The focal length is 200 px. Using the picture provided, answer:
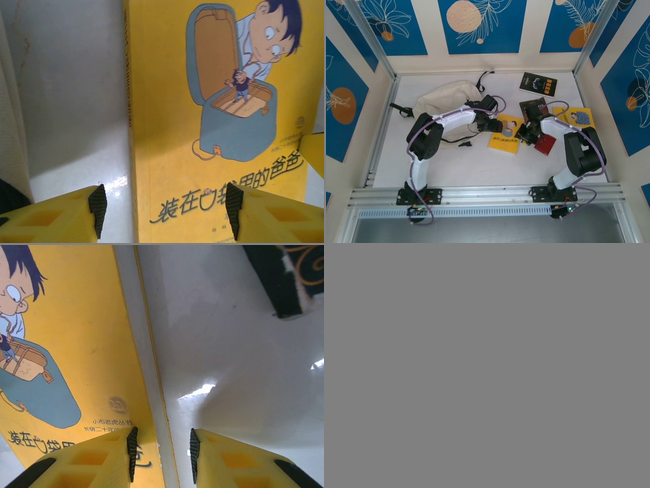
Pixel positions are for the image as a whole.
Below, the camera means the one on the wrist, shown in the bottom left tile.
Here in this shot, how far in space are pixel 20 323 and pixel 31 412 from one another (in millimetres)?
57

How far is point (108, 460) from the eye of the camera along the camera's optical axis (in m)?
0.063

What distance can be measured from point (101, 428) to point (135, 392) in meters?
0.031

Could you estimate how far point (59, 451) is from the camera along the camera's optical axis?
68 mm

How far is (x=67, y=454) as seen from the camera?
6.6 cm

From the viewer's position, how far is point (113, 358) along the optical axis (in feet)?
0.250

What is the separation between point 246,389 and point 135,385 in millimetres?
43

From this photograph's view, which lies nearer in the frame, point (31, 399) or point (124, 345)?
point (124, 345)

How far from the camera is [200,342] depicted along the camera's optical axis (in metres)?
0.075

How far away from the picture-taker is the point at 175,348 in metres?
0.080

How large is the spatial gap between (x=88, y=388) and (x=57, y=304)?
36 mm

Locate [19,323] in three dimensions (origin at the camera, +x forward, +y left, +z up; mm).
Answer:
(83, 59, 18)

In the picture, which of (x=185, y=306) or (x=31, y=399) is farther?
(x=31, y=399)

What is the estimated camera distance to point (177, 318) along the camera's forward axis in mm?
73

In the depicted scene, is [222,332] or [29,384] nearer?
[222,332]

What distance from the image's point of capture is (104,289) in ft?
0.213

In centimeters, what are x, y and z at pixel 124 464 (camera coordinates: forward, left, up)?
(7.0, 1.3, -3.5)
